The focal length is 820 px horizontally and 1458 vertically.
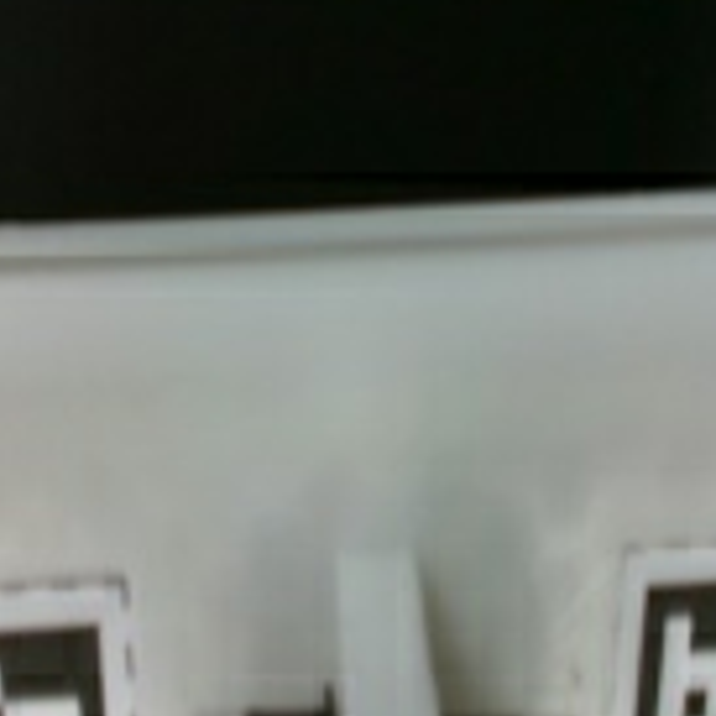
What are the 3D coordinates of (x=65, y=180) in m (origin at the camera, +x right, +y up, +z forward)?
(-0.043, 0.015, 0.118)

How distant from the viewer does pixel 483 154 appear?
0.405 feet

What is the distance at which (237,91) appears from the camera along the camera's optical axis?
0.118 meters

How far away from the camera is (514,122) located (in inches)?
4.84

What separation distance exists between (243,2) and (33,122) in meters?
0.031

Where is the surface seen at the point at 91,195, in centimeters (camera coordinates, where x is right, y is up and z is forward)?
(-3.9, 1.3, 11.9)

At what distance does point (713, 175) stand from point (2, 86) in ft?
0.345

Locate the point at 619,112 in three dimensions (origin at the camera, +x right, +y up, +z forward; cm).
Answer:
(3.9, 2.1, 12.4)

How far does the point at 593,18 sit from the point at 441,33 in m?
0.022

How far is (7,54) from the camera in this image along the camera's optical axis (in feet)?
0.373

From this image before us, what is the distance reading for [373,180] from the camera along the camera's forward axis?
0.123 metres

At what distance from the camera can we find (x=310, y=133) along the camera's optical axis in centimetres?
12.0

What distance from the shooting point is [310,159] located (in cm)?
12.1

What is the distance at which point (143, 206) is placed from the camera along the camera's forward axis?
0.395 feet

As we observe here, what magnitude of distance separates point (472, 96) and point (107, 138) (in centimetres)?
5.3

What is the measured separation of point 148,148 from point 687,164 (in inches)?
3.17

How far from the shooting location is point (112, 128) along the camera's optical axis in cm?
11.7
